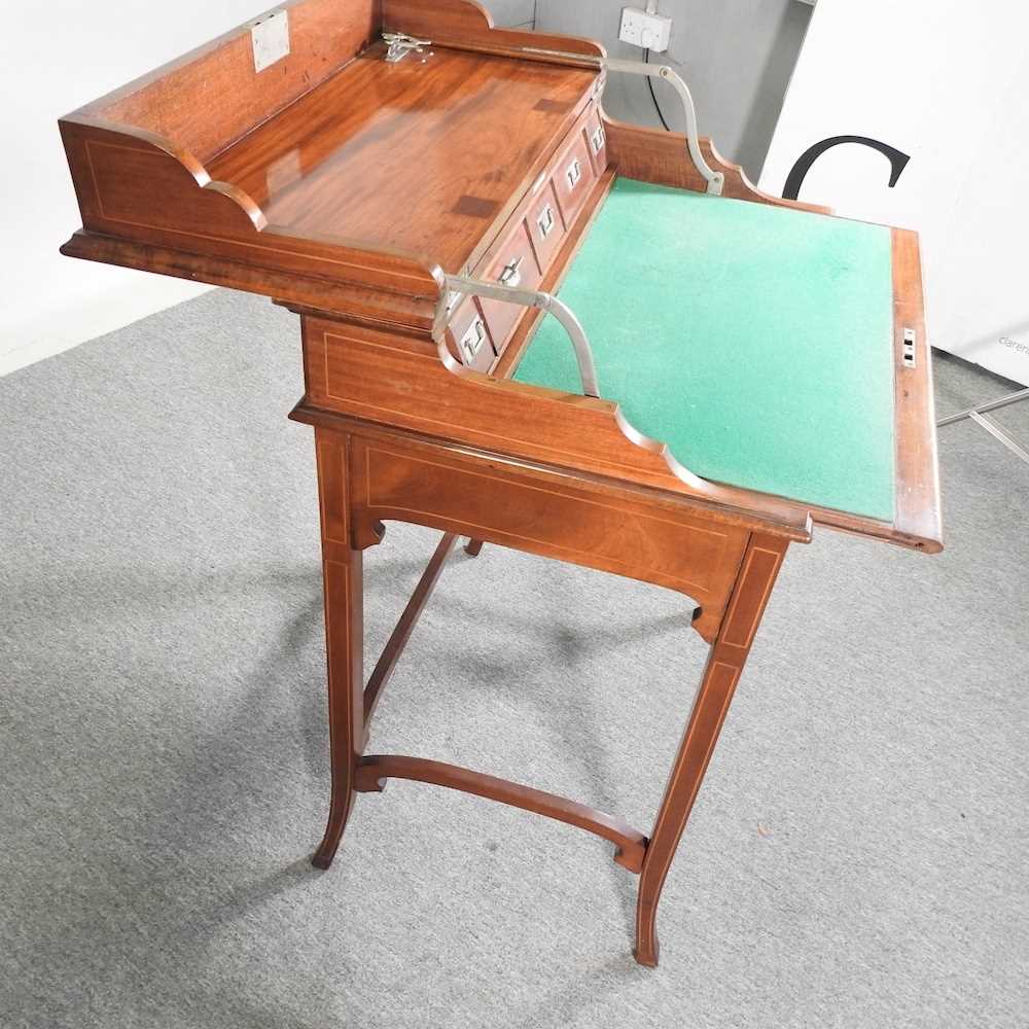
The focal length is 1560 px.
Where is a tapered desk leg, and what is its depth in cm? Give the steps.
Pixel: (340, 637)
Opposite edges: (330, 862), (336, 439)
Span in the image = √((336 - 330)² + (862 - 439)²) = 423 px
Actual span ≈ 64.0 cm
Depth = focal length · actual span / span in the image = 1560 · 64.0 / 423 = 236.0 cm
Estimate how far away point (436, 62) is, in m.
2.558
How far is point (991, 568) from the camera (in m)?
3.439
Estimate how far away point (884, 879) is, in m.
2.723
